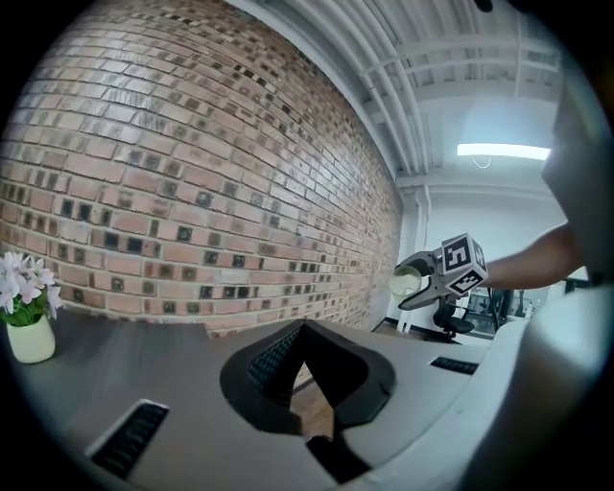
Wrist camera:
- camera to pixel (240,139) distance pls
- 43.7 centimetres
- Work out whether the held cup @ (406,281) or pixel (402,153) is the more distant one.
- pixel (402,153)
- closer to camera: pixel (402,201) or pixel (192,339)?
- pixel (192,339)
- Camera distance of pixel (422,129)?
- 105.1 centimetres
- How far into the scene is pixel (193,215), counting from the camera?
- 37.6 centimetres
- What's the distance from my viewpoint to pixel (323,237)?
- 83.0 centimetres
